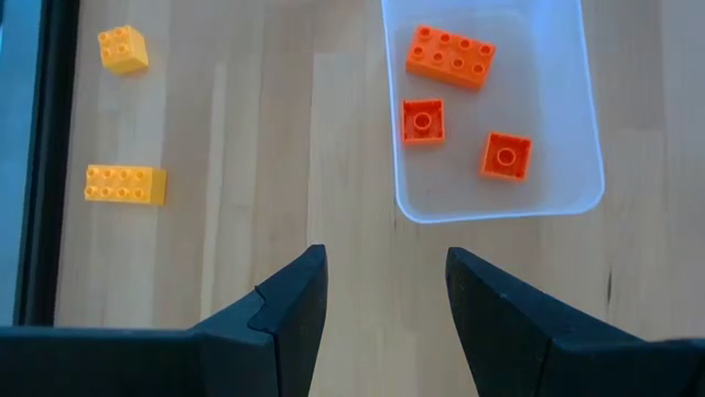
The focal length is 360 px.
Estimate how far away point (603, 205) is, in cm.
27.6
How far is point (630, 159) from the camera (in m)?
0.276
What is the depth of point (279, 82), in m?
0.322
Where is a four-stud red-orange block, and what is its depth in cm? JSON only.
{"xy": [422, 111], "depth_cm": 28.9}
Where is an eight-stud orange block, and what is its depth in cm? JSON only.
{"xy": [448, 58], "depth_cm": 28.4}
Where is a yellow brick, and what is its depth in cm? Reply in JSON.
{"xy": [133, 185], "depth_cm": 31.1}
